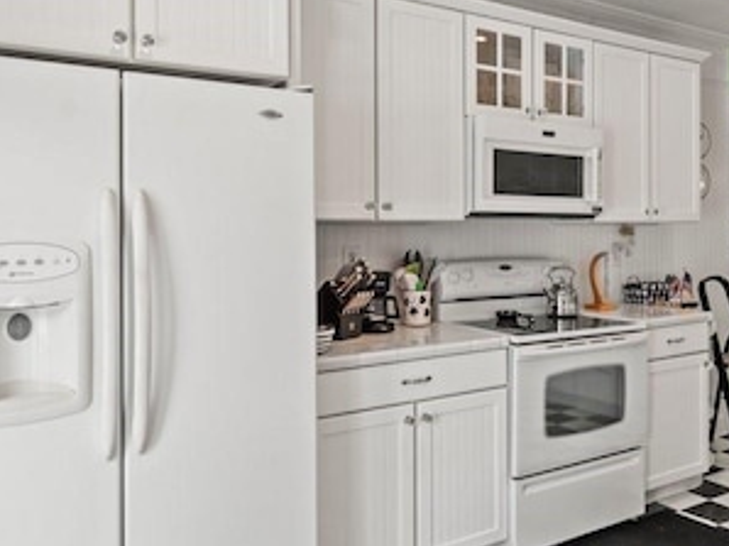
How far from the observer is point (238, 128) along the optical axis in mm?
2318

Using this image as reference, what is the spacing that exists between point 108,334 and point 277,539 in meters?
0.80

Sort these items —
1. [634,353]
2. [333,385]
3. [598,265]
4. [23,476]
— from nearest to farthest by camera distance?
[23,476], [333,385], [634,353], [598,265]

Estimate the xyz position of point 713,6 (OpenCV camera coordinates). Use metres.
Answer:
(1.93, -1.49, 3.79)

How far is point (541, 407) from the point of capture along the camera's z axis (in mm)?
3040

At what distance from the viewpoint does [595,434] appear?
10.5 ft

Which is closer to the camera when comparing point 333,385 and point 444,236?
point 333,385

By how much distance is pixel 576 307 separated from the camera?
3633mm

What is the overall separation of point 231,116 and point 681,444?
107 inches

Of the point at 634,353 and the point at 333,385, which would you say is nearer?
the point at 333,385

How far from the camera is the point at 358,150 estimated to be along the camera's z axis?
9.93 ft

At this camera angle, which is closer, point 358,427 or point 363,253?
point 358,427

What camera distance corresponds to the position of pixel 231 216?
7.62ft

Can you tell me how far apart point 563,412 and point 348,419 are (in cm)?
98

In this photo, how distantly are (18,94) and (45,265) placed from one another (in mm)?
437

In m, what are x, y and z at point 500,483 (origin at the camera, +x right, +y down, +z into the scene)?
(0.57, 0.86, 3.05)

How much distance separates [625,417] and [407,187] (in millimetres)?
1439

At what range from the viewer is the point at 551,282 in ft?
12.2

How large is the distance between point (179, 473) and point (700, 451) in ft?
8.69

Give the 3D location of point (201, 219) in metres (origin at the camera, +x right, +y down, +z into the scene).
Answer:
(-0.45, -0.16, 2.29)

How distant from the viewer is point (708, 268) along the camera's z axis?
4.45m

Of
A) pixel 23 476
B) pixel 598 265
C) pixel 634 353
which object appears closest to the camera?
pixel 23 476

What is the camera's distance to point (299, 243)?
2.42m
